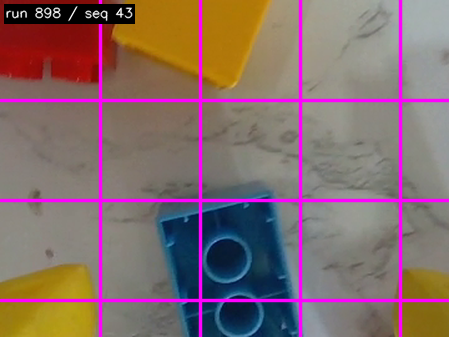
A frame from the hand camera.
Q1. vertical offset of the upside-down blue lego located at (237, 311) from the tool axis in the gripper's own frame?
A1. Down 3.6 centimeters

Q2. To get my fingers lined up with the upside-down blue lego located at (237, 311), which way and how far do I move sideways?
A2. Left 0.2 centimeters

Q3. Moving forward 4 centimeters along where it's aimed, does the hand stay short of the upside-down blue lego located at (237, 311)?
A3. No

